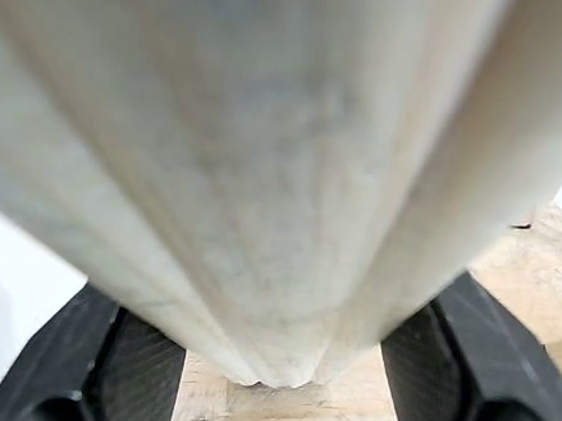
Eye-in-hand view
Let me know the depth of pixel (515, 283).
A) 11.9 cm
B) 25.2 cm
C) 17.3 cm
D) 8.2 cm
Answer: C
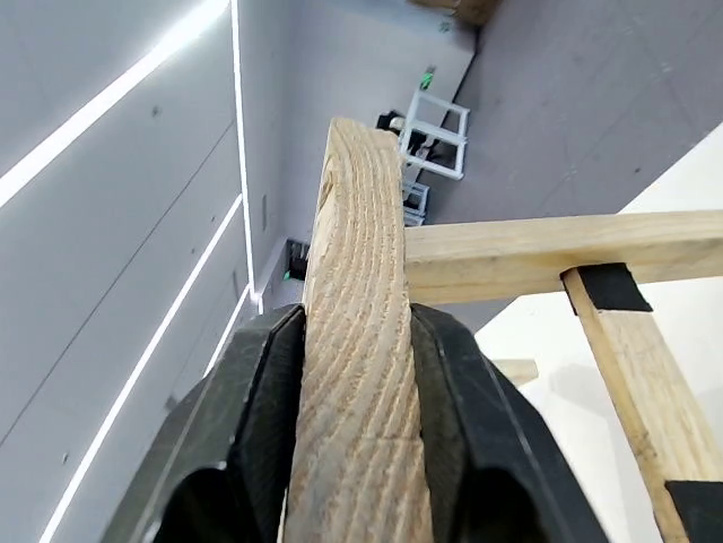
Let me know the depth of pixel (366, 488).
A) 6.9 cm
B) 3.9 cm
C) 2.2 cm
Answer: A
